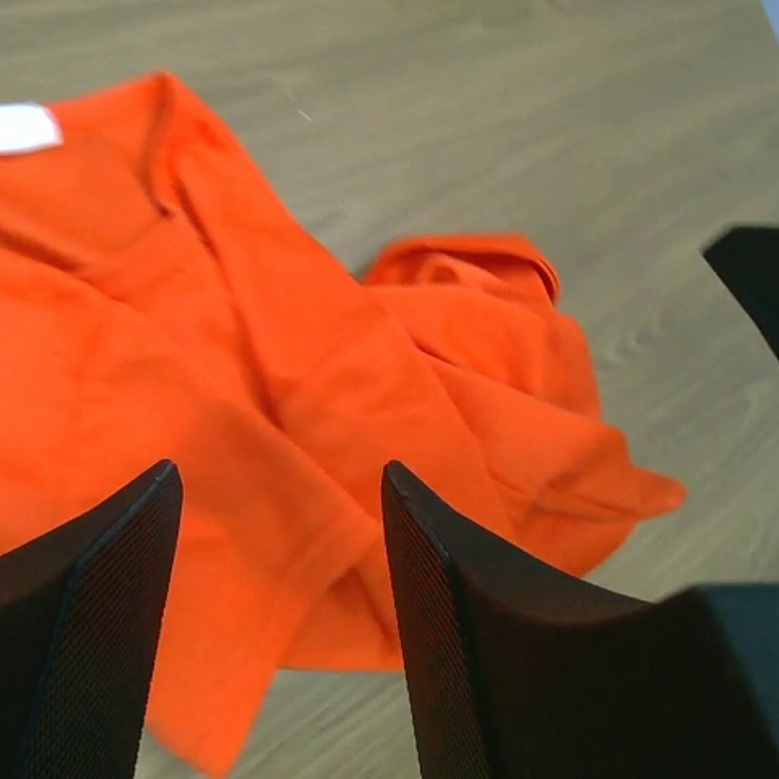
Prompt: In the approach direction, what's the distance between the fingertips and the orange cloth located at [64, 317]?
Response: Estimated 9.7cm.

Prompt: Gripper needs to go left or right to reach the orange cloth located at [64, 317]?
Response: It's left for the orange cloth located at [64, 317].

